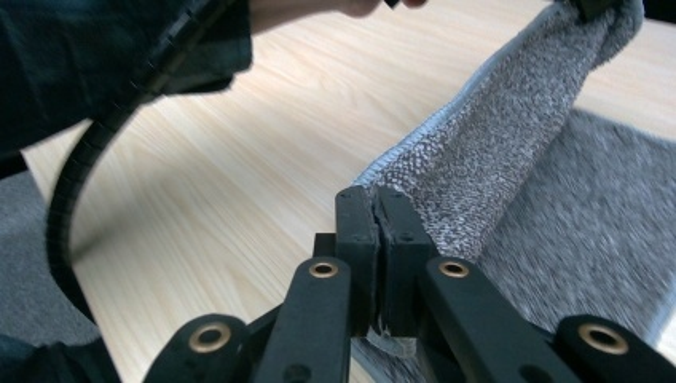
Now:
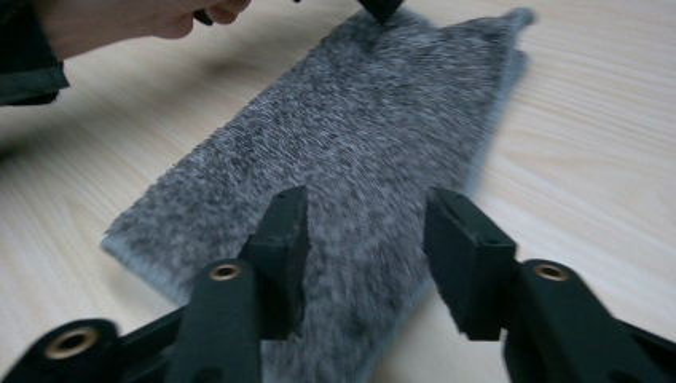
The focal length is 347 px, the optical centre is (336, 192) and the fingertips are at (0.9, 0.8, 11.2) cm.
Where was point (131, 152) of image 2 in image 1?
[289, 223]
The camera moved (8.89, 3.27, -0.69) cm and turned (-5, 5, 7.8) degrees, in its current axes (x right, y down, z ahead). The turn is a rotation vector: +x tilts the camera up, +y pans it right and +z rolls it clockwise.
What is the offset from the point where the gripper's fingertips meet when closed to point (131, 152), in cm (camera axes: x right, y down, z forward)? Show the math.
Same point in image 1: (289, 223)
Lens distortion: small
Corrected for the turn = (289, 223) rotated by (5, -5, -7.8) degrees = (261, 201)
Shift in x = 261 − 131 = 130 px
Pixels from centre = 261 − 336 = -75 px
Depth = (focal length × move right − pixels from centre × move ahead) ÷ shift = (347 × 8.89 − (-75) × (-0.69)) ÷ 130 = (3084.83 − 51.75) ÷ 130 = 3033.08 ÷ 130 = 23.3 cm
Right of the camera = (x − centre x) × depth ÷ focal length = (131 − 336) × 23.3 ÷ 347 = -13.8 cm
Down from the camera = (y − centre y) × depth ÷ focal length = (152 − 192) × 23.3 ÷ 347 = -2.7 cm
Offset = (right, down, depth) − fingertips = (-13.8, -2.7, 23.3) − (0.9, 0.8, 11.2) = (-14.7, -3.5, 12.1) cm
Would closing now pinch that exact spot? no
